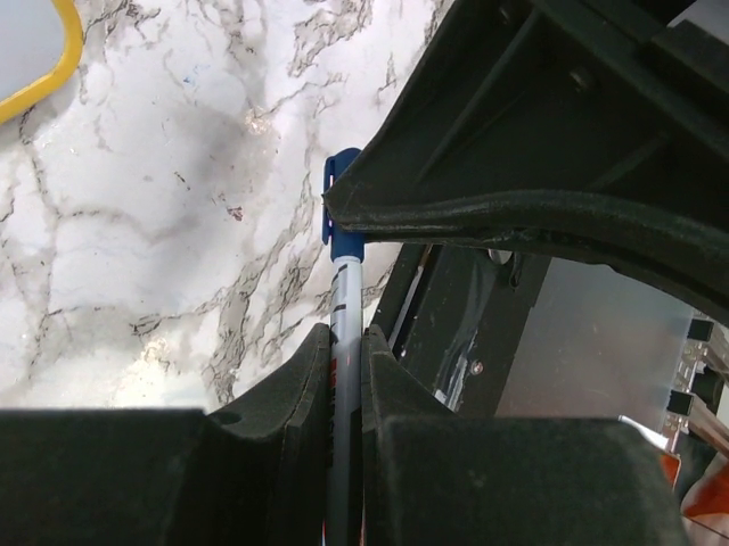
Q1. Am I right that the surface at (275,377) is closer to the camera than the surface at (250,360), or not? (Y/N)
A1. Y

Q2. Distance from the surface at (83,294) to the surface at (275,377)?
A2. 5.4 in

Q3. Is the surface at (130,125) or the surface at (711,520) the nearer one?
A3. the surface at (130,125)

